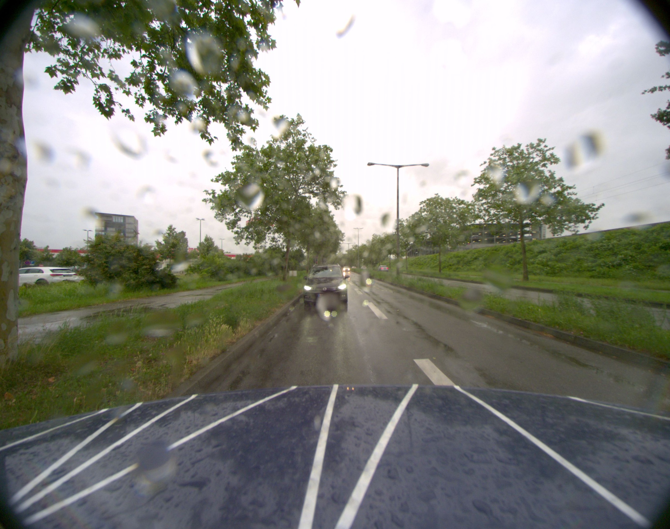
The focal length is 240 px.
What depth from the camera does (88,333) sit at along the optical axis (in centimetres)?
464

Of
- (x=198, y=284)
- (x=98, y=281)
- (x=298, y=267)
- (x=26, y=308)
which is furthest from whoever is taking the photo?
(x=298, y=267)

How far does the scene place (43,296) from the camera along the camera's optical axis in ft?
32.7

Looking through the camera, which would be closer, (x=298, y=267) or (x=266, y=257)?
(x=266, y=257)

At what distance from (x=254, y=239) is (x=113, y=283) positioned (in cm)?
845

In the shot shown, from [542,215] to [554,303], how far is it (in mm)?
13301

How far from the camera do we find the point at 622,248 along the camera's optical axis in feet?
78.5

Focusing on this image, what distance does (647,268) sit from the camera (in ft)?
66.6

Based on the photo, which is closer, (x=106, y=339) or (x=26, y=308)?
(x=106, y=339)

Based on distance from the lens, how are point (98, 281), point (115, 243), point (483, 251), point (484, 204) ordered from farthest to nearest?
1. point (483, 251)
2. point (484, 204)
3. point (115, 243)
4. point (98, 281)

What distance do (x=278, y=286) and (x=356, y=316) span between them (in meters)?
5.13

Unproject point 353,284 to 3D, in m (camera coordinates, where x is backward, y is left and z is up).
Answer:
(-19.96, -1.50, -1.50)

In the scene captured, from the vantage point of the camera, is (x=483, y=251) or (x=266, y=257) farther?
(x=483, y=251)

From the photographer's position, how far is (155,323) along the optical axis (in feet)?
18.5

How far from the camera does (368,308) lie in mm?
9162

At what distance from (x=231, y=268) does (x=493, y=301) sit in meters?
24.4

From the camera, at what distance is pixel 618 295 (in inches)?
431

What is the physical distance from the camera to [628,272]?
817 inches

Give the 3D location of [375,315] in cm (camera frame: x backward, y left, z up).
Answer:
(-777, -130, -159)

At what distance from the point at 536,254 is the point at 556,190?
2386cm

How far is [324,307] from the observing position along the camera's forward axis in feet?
30.8

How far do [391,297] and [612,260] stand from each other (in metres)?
26.6

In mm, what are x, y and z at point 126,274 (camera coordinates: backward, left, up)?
(-12719, 11339, -419)
